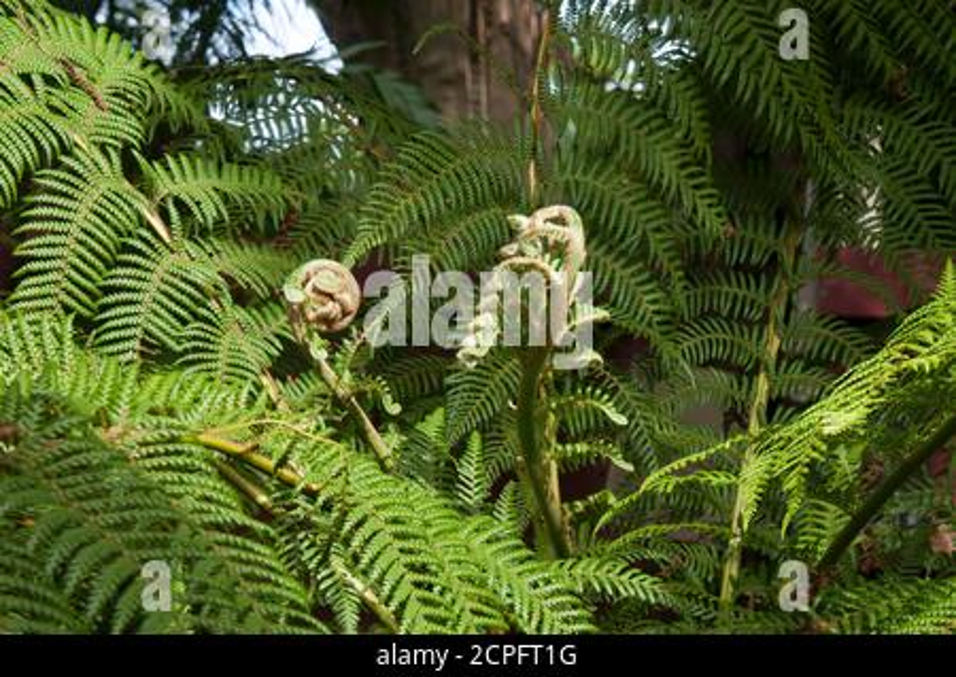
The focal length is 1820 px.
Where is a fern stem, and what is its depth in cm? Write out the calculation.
Position in the image: (757, 417)
Endpoints: (723, 620), (795, 226)
Size in pixels = √((795 − 723)² + (620 − 226)²) = 401 px
True size ≈ 42.4 cm
Distance = focal length × true size / size in pixels = 1820 × 42.4 / 401 = 192.4 cm
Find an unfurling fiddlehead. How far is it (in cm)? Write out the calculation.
Position in the image: (559, 317)
Endpoints: (538, 211), (555, 554)
Size in pixels = √((555 − 538)² + (554 − 211)²) = 343 px
True size ≈ 25.1 cm
Distance = focal length × true size / size in pixels = 1820 × 25.1 / 343 = 133.2 cm
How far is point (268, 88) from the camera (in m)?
2.009
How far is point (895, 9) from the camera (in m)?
1.973
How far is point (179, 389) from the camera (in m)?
1.500
